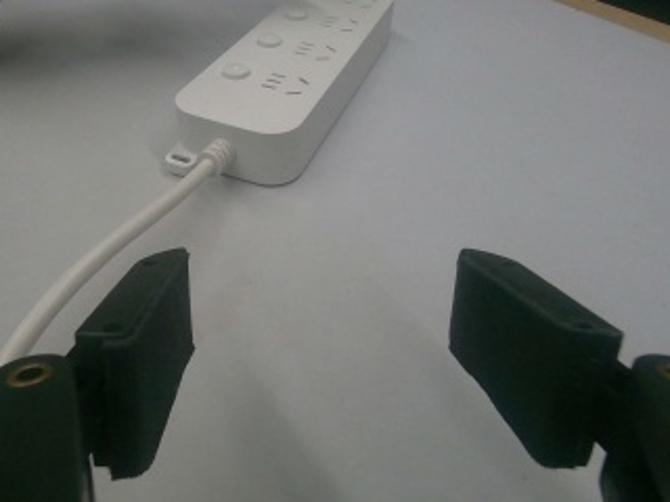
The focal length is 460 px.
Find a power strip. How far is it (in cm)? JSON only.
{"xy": [266, 99], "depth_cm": 22.4}
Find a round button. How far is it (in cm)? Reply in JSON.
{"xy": [237, 70], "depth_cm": 24.1}
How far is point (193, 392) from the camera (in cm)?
15.5
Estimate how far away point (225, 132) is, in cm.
21.2
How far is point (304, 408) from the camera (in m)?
0.152
